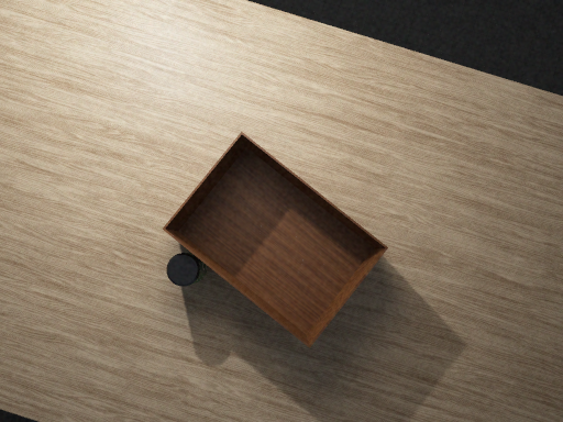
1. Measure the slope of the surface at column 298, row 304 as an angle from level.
0°.
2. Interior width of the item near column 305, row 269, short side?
23.7 cm.
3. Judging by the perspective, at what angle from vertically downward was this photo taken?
4°.
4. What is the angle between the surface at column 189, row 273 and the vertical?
89°.
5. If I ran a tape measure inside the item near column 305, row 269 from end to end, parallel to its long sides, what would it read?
35.6 cm.
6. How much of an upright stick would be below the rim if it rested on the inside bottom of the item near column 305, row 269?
14.4 cm.
